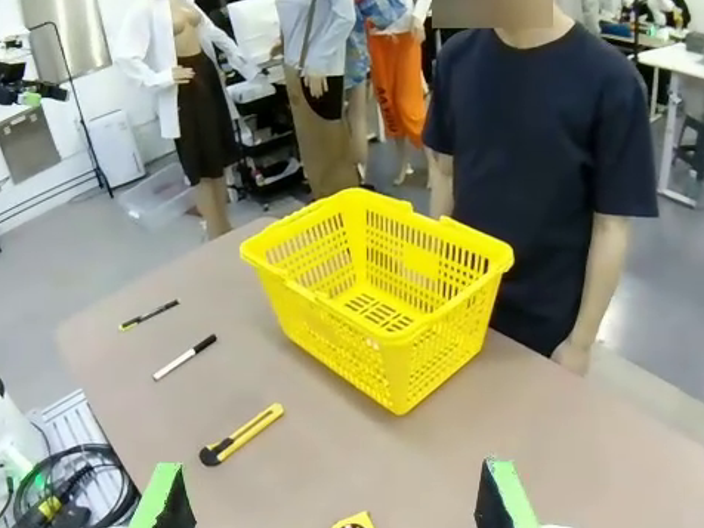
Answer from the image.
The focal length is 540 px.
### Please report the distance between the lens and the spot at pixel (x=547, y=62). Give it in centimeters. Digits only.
75.1

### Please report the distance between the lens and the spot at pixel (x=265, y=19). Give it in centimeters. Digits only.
315.7

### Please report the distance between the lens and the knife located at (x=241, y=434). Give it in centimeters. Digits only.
73.6

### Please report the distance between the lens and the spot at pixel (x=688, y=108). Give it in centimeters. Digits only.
302.8

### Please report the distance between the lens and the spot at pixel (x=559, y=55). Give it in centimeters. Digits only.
73.9

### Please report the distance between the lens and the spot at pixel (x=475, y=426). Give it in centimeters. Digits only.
71.1

